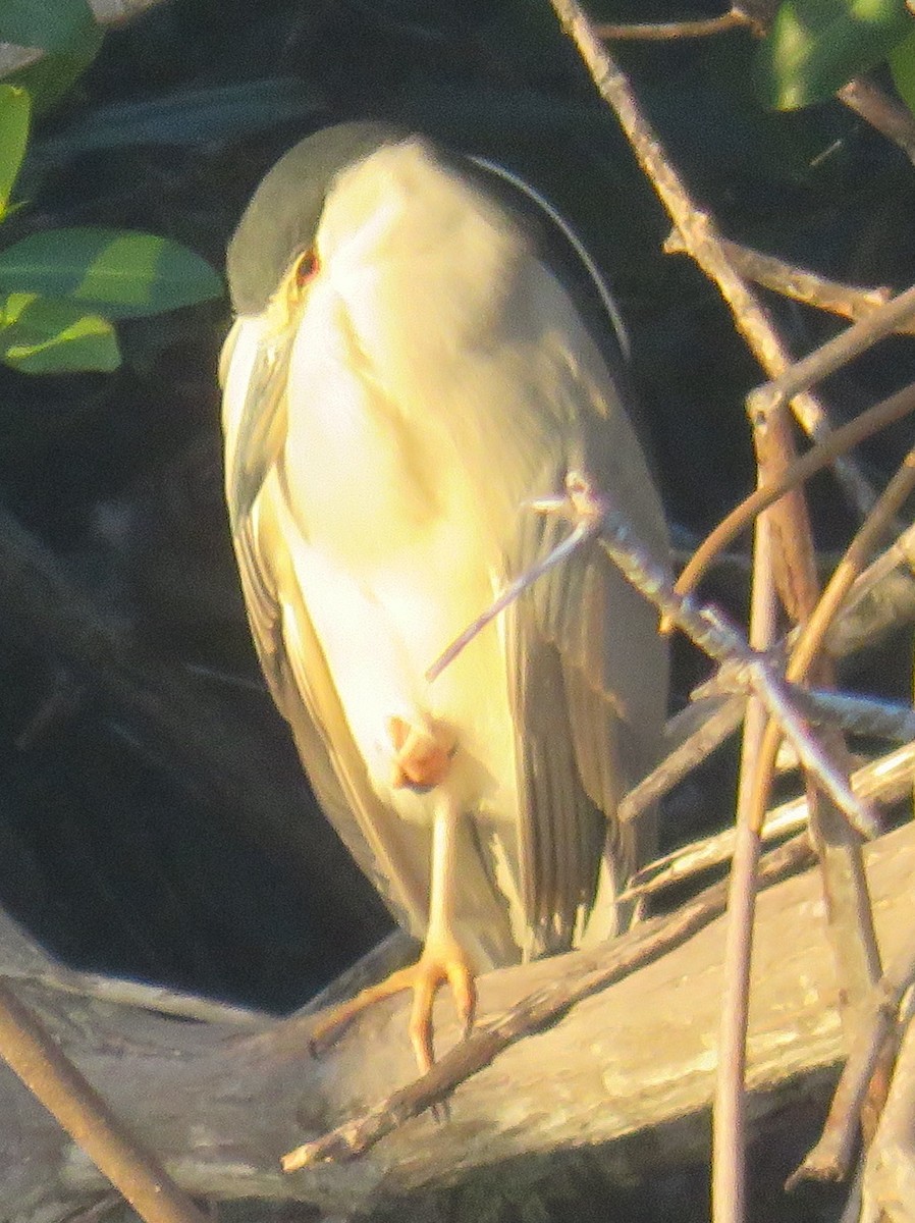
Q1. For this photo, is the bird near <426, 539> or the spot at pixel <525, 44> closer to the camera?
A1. The bird near <426, 539> is nearer the lens.

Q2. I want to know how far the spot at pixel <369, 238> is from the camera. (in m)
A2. It's 1.273m away.

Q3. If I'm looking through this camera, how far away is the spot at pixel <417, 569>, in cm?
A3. About 130.7cm from the camera.

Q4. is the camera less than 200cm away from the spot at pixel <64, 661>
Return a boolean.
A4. true

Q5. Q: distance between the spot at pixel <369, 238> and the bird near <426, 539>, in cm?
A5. About 14.5cm, straight-line.

